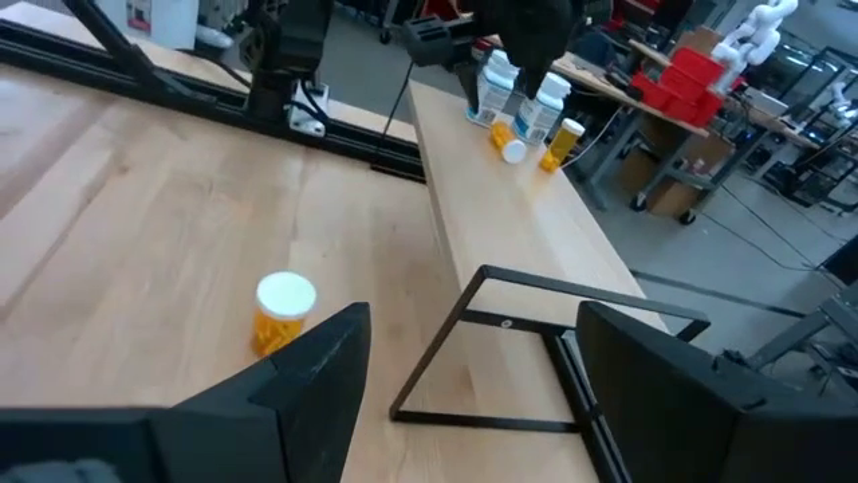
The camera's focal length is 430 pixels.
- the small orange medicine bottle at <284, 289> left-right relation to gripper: left
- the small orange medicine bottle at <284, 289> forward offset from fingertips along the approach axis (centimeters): 20.9
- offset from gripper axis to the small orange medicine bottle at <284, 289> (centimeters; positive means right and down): -12.5, 9.7
